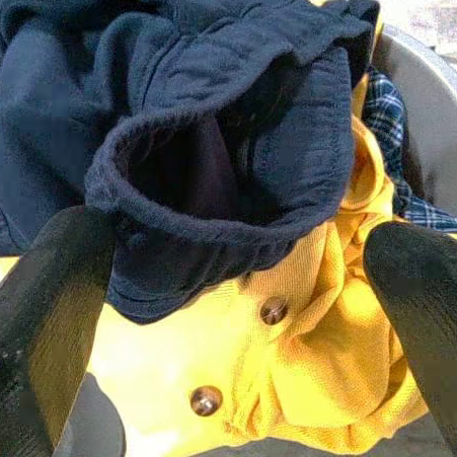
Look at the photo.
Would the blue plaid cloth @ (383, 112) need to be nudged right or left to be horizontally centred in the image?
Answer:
left
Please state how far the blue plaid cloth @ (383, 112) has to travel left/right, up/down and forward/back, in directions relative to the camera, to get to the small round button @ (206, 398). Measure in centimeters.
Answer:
12.6 cm left, 14.6 cm down and 13.7 cm back
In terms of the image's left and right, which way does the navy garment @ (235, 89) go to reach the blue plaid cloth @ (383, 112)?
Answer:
right
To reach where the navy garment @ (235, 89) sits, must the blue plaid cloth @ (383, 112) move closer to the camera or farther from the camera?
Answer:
closer
